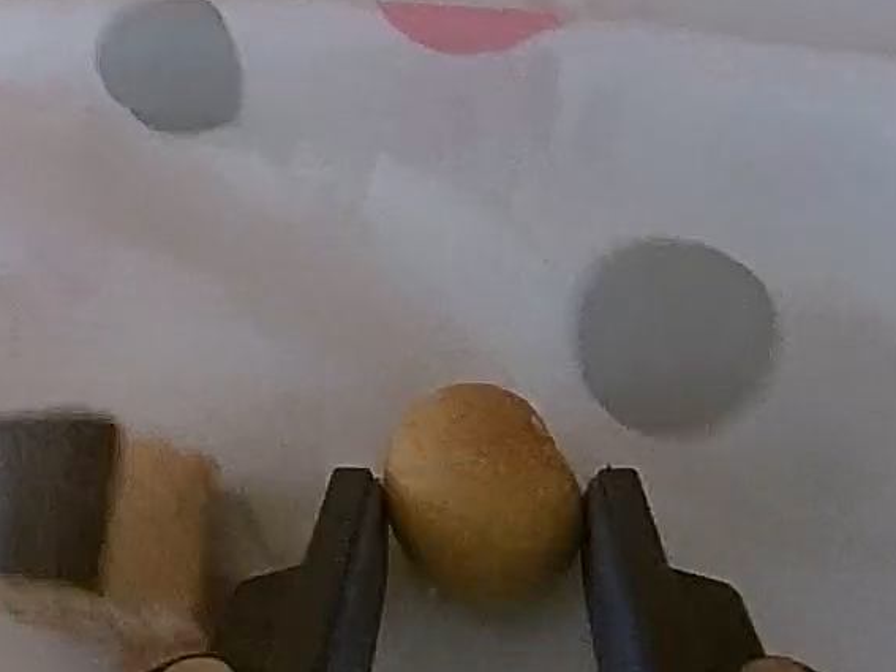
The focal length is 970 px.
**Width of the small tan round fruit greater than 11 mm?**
yes

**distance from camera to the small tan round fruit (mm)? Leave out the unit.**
109

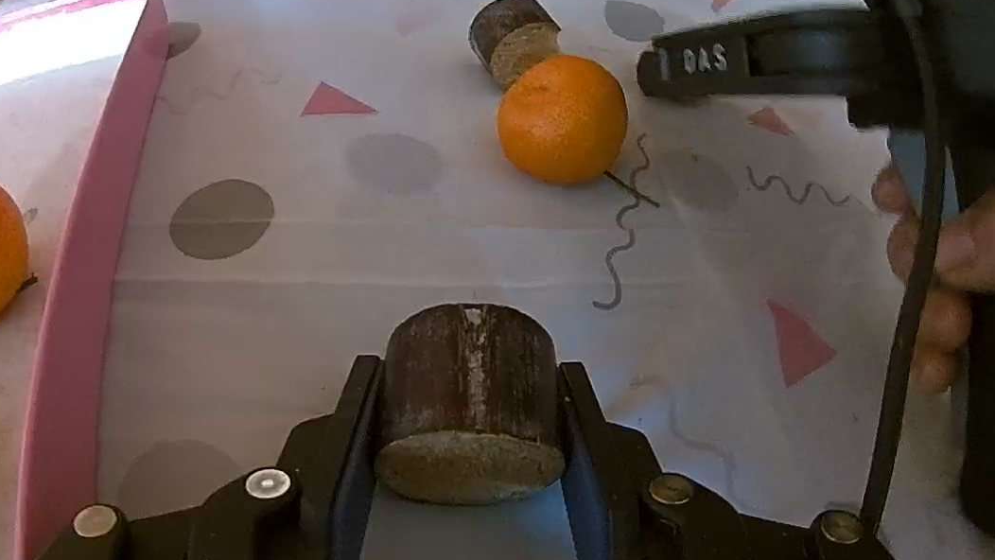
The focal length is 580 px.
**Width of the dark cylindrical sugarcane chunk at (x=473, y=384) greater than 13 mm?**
yes

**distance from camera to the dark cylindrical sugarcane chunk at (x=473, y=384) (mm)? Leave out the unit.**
93

